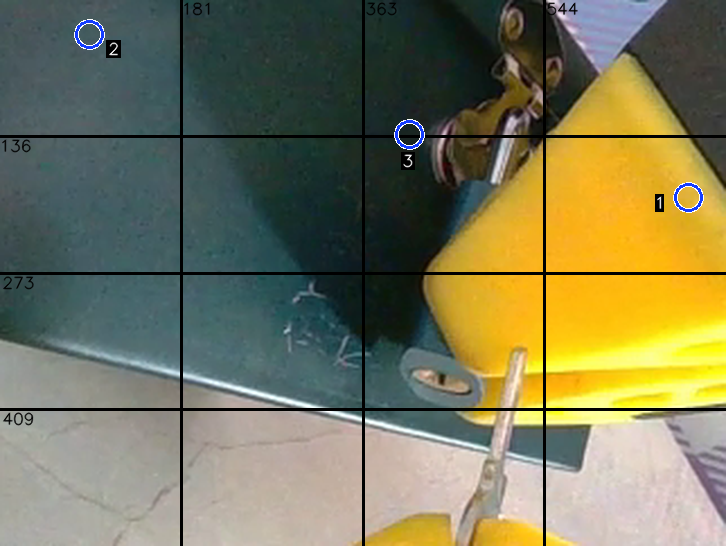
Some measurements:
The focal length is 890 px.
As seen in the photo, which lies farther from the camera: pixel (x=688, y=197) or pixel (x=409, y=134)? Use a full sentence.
Comparing how far pixel (x=688, y=197) and pixel (x=409, y=134) are from the camera, the farther is pixel (x=409, y=134).

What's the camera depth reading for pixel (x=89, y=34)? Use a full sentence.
In camera coordinates, pixel (x=89, y=34) has a depth of 0.082 m.

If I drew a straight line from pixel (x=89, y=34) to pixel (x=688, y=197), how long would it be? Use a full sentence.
The direct distance between pixel (x=89, y=34) and pixel (x=688, y=197) works out to 0.060 m.

